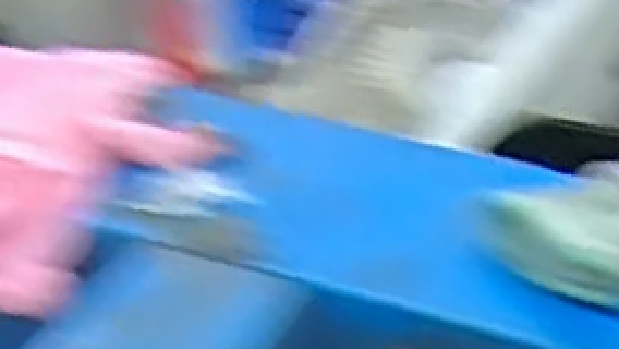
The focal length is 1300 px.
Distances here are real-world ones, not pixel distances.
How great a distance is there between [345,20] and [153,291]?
475mm

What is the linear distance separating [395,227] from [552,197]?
0.05 meters

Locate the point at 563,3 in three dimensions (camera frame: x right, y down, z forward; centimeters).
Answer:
(13.5, -9.1, 69.1)

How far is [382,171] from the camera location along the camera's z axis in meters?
0.46

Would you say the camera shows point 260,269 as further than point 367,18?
No

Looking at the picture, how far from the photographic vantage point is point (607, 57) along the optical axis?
2.300 feet

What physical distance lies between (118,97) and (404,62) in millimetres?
392

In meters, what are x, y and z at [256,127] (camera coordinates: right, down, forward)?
(-0.021, -0.018, 0.506)

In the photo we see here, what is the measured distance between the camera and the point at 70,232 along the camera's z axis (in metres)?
0.44

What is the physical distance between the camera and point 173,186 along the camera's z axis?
17.98 inches

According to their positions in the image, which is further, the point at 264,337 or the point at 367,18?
the point at 367,18

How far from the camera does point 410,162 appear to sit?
1.492ft

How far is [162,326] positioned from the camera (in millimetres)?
398

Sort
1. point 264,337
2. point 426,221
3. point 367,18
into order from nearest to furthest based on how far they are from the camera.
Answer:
point 264,337, point 426,221, point 367,18

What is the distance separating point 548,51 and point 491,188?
0.25 metres

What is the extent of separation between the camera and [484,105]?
2.087ft

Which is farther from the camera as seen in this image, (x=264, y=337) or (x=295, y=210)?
(x=295, y=210)

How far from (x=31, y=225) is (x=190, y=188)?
0.06 meters

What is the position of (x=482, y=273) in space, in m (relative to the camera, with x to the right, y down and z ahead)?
(0.056, 0.032, 0.417)

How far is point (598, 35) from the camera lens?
69.5cm

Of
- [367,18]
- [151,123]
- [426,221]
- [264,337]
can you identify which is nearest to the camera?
[264,337]

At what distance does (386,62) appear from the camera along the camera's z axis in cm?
86.6

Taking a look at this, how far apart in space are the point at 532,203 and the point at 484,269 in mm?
29
